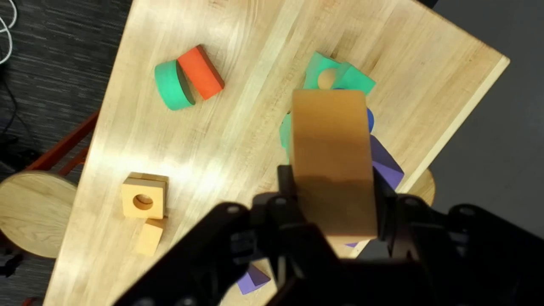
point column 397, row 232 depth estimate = 12 cm
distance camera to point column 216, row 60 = 51 cm
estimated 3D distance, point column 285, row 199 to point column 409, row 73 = 50 cm
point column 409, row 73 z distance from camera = 54 cm
